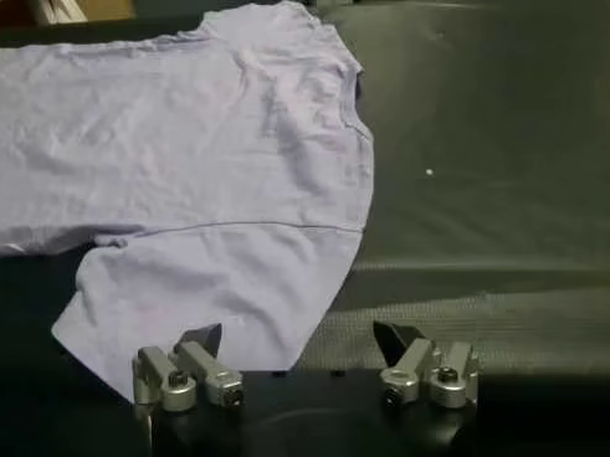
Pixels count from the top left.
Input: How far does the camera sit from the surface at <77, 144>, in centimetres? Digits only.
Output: 42
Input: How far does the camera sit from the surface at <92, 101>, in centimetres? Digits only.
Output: 48
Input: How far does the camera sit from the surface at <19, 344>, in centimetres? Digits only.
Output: 27
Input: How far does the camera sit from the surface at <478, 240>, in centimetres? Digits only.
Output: 33
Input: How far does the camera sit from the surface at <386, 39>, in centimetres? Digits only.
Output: 60
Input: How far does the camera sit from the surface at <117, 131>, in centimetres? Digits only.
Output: 44
